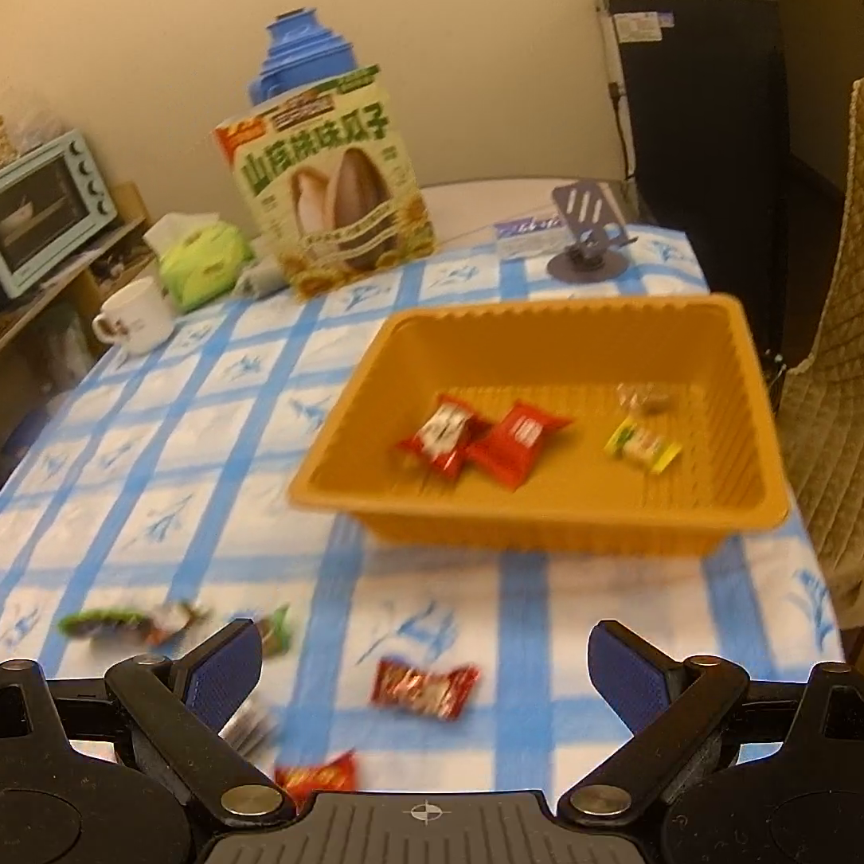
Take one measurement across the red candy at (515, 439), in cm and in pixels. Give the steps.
Actual span ≈ 5.7 cm
Opposite edges: (488, 473), (540, 409)
Apparent span = √((540 − 488)² + (473 − 409)²) = 82 px
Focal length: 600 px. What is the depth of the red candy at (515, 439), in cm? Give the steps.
Depth = focal length × actual span / apparent span = 600 × 5.7 / 82 = 41.7 cm
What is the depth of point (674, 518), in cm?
26.8
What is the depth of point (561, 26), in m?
0.941
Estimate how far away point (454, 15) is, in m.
0.958
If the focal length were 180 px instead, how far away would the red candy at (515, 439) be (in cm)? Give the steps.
Depth = focal length × actual span / apparent span = 180 × 5.7 / 82 = 12.5 cm
